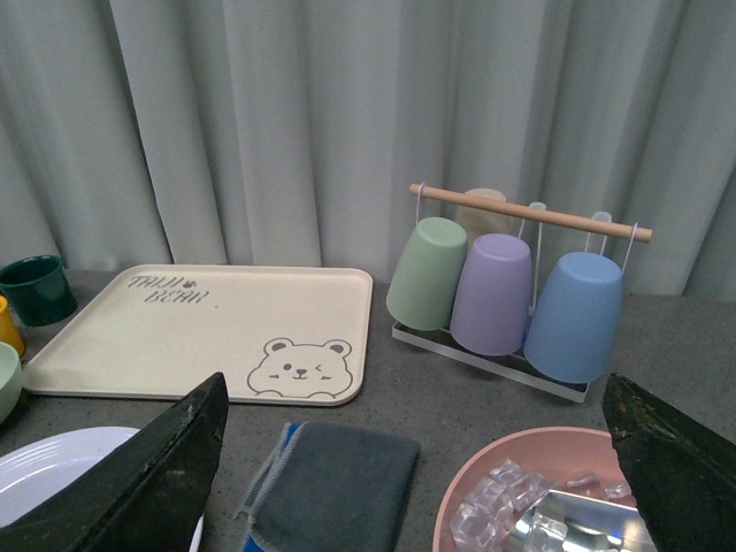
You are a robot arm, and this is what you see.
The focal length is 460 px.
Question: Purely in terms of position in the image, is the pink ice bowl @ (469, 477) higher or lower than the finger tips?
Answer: In the image, the pink ice bowl @ (469, 477) appears lower than the finger tips.

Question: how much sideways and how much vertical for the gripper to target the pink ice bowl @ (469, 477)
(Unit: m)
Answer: Aiming the tool tip at the pink ice bowl without moving forward requires 0.061m right and 0.204m down.

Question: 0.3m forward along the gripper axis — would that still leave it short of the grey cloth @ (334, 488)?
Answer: No.

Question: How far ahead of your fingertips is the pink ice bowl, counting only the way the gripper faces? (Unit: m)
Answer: Depth-wise, along the approach, the pink ice bowl lies in front of the fingers by 0.128m.

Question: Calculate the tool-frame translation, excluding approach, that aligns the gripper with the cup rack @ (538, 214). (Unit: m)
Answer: The sideways and vertical offset from the gripper's axis to the cup rack @ (538, 214) is 0.173m right and 0.113m down.

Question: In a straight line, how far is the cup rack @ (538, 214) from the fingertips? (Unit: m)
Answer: Distance from the claw tips to the cup rack is estimated at 0.436m.

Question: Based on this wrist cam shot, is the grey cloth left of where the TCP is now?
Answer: Yes.

